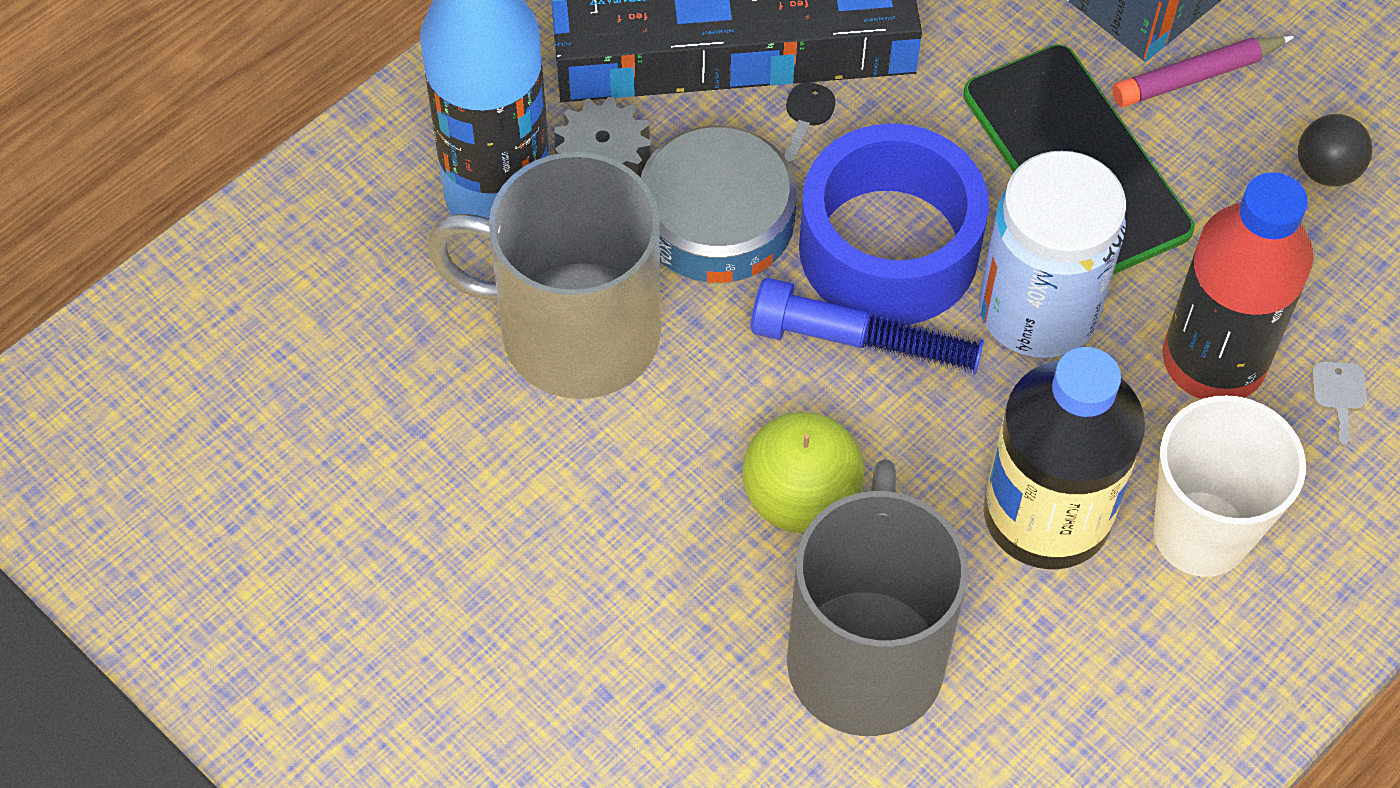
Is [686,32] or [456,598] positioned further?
[686,32]

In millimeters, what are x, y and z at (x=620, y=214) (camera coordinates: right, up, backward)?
(-41, 93, -1258)

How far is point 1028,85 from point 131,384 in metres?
0.522

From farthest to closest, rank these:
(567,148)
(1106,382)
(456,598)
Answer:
(567,148) → (456,598) → (1106,382)

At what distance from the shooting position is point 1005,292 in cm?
124.8

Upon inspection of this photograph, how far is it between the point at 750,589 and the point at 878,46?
0.329m

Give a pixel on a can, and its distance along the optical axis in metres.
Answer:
(721, 203), 1.294 metres

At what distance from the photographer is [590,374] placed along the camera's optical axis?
4.114 feet

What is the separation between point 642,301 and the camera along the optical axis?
1222mm

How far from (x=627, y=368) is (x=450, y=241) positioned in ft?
0.440

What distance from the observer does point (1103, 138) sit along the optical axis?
4.427ft

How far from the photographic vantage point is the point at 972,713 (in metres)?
1.191

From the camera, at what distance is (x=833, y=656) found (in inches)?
43.88

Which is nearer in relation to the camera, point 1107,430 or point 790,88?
point 1107,430

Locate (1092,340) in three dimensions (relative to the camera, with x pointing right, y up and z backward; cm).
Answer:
(21.0, 2.9, -129.5)

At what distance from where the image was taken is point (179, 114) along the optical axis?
241.7 centimetres

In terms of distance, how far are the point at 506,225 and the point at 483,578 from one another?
0.590ft

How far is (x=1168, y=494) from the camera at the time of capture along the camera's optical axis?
1.171m

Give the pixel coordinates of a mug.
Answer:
[874,593]
